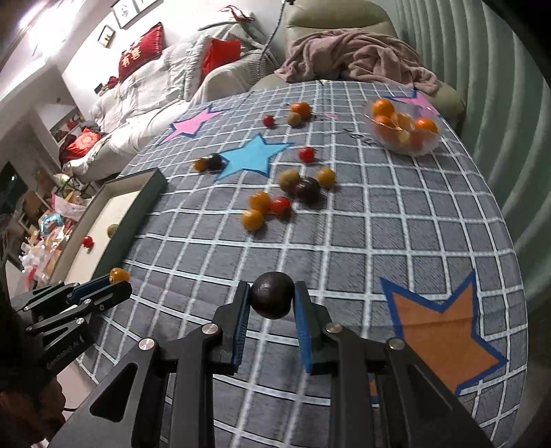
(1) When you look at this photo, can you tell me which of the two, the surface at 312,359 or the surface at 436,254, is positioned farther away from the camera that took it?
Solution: The surface at 436,254 is further away.
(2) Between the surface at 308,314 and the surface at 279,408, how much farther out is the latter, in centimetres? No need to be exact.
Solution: Depth difference is 3 cm.
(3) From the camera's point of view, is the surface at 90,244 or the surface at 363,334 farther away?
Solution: It's the surface at 90,244.
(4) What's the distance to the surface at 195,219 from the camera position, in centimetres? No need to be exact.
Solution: Its depth is about 26 cm.
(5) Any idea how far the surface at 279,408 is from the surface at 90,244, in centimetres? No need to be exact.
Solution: Around 39 cm.
